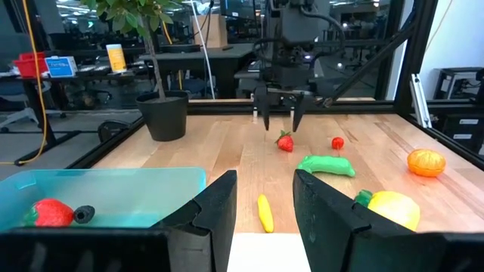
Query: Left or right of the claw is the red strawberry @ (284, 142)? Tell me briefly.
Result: Compared with the jaws, the red strawberry @ (284, 142) is off to the right.
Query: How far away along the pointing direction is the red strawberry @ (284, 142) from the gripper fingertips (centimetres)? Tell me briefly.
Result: Looking down the gripper's axis, the fingertips are behind the red strawberry @ (284, 142) by 38.0 cm.
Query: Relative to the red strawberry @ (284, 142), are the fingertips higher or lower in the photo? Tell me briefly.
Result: The fingertips are lower in the photo.
